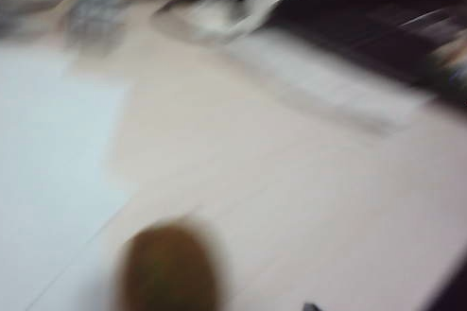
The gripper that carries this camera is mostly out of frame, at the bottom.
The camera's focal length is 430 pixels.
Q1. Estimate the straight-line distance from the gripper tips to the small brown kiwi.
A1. 0.117 m

